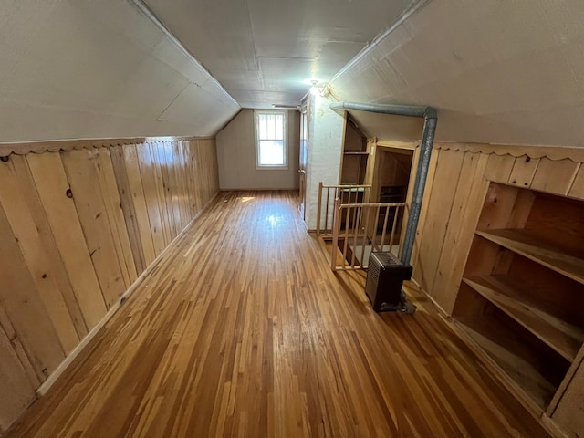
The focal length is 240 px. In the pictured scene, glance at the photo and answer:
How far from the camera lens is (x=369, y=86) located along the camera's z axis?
230 centimetres

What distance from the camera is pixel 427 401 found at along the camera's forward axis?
1.45 m

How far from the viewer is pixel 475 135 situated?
1.73 metres

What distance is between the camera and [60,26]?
102 centimetres

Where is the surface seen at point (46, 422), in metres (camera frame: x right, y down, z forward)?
(-1.35, 1.12, 1.31)

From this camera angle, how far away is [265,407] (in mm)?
1409

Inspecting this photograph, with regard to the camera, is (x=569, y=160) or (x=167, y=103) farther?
(x=167, y=103)

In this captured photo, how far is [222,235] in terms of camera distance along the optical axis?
3.75 meters

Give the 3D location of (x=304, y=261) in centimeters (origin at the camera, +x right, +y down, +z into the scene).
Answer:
(16, 54, 303)

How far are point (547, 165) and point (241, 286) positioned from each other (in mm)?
2509

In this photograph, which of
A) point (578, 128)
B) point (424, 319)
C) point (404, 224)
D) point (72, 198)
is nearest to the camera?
point (578, 128)

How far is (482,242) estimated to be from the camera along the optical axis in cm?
186

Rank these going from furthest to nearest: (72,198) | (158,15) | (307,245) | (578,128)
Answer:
1. (307,245)
2. (72,198)
3. (158,15)
4. (578,128)

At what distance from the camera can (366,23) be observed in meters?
1.41

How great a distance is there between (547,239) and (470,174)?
66 cm

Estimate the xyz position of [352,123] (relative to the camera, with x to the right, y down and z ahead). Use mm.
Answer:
(1054, -1656, 4133)

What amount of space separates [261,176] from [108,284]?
498cm

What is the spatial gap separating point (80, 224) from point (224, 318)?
131 centimetres

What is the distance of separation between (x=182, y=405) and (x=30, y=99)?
1822mm

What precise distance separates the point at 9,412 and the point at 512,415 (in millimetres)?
2792

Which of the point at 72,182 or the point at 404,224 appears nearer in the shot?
the point at 72,182

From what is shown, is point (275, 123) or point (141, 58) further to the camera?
point (275, 123)

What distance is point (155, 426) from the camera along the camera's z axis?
131 centimetres
